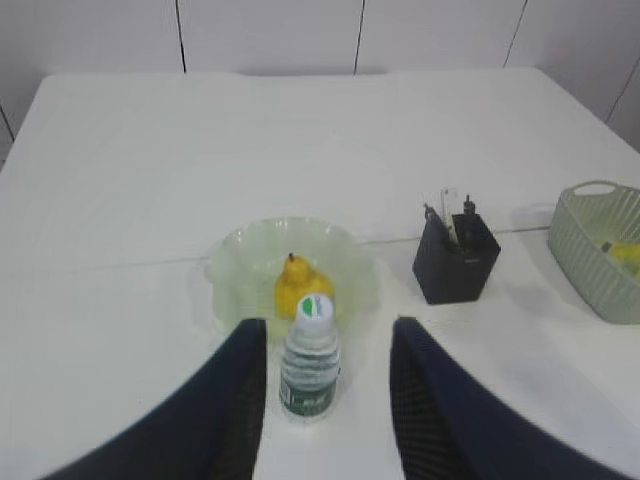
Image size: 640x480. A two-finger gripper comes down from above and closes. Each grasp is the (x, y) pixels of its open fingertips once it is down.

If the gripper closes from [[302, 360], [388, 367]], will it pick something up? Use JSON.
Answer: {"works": false, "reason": "misses"}

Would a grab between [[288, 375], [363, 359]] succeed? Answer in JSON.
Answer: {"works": false, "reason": "misses"}

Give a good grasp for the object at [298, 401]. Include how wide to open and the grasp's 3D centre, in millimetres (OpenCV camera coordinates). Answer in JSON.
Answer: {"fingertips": [[272, 331], [354, 336]], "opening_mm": 74, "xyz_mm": [-7, 99, 442]}

